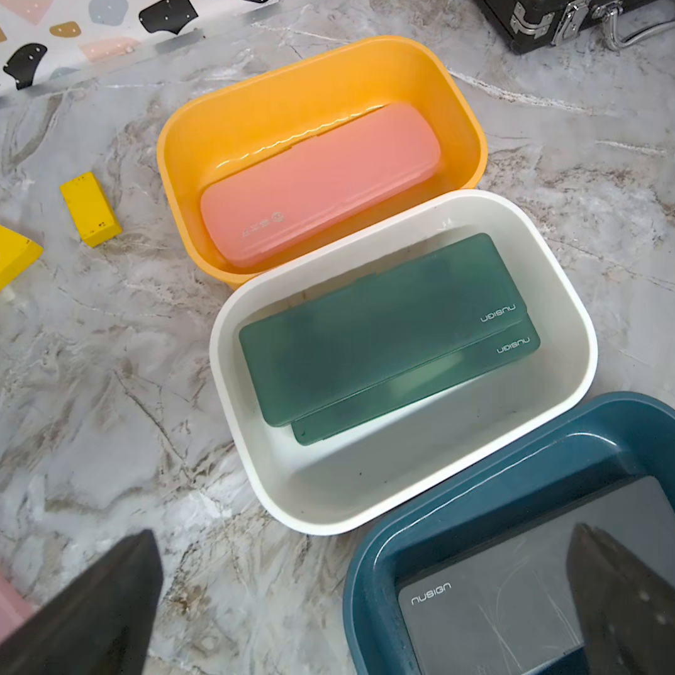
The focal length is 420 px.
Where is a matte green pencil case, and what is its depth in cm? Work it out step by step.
Location: (368, 348)
Edge pixels: (256, 393), (516, 287)
Apparent size = sqrt((516 - 256)**2 + (393 - 287)**2) = 281 px
Actual size ~ 19.3 cm
Distance = focal length * actual size / apparent size = 420 * 19.3 / 281 = 28.8 cm
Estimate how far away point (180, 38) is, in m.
0.468
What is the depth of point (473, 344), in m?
0.323
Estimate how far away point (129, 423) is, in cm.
32.8
